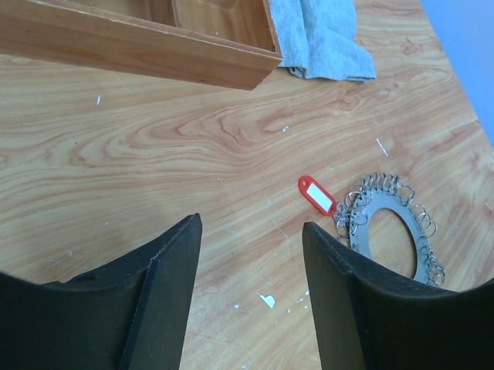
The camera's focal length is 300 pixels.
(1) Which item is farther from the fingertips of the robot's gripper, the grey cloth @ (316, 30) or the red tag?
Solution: the grey cloth
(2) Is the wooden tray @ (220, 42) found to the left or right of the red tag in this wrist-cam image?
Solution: left
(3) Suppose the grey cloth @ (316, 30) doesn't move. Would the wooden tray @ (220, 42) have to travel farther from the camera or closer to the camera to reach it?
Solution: farther
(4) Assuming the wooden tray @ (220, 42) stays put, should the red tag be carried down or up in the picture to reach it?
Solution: up
